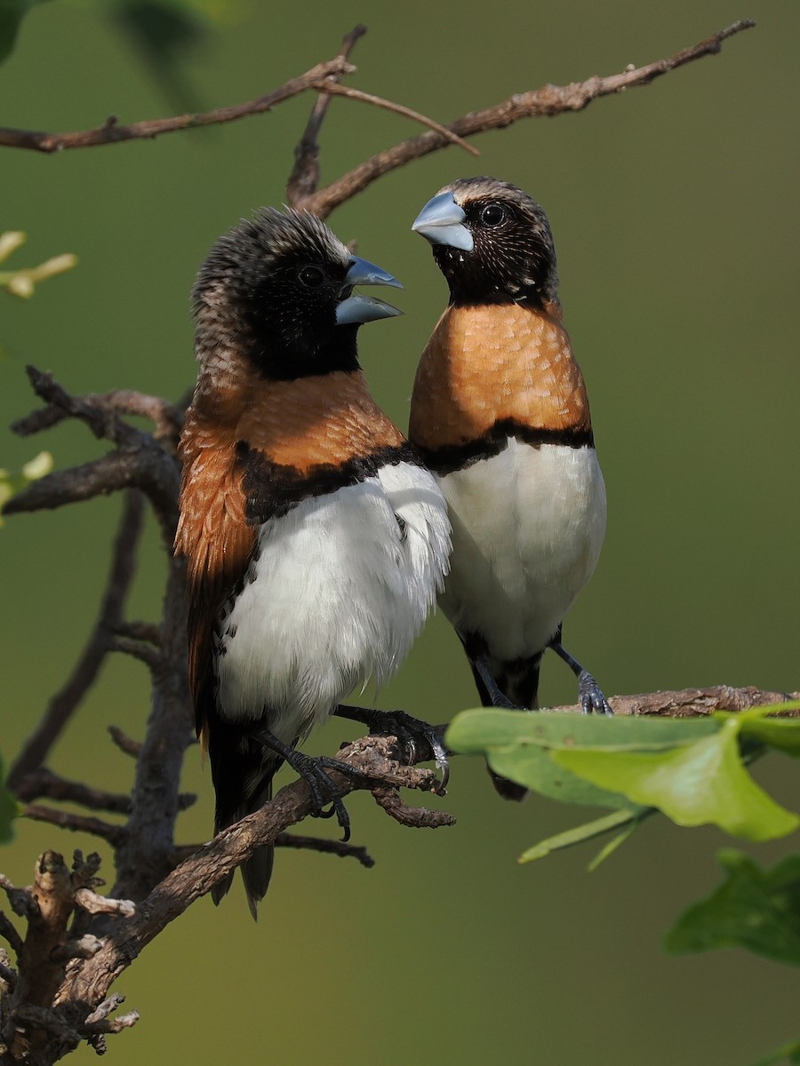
depth to the point at (28, 903) (inches): 17
camera depth of the green leaf near (571, 731) (inches): 12
camera-to-point at (730, 900) distance (inches): 12
the point at (140, 18) range from camera (inches): 15
the point at (156, 55) range from camera (inches): 15
